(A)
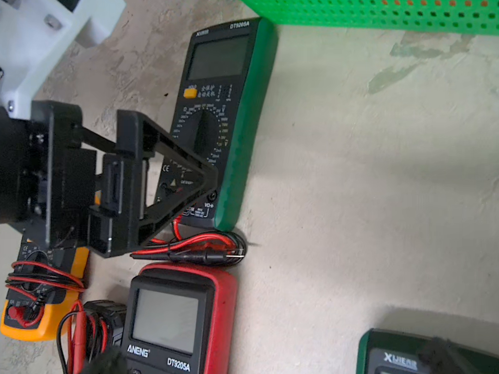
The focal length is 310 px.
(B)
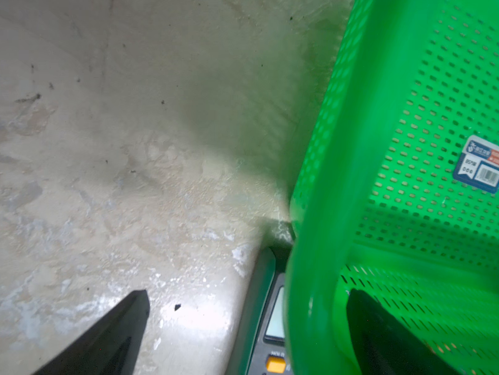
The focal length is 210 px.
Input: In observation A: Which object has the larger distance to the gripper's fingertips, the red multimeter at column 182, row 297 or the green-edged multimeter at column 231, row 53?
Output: green-edged multimeter
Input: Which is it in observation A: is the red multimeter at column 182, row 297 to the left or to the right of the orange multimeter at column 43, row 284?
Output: right
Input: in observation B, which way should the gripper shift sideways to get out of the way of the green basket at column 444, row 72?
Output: left
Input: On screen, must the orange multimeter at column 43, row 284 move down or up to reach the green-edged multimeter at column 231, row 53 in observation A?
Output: up
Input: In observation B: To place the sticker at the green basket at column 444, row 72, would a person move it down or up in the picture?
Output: up
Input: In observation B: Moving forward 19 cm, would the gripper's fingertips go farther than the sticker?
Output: yes
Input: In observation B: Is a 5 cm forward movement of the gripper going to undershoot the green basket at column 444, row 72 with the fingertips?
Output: yes
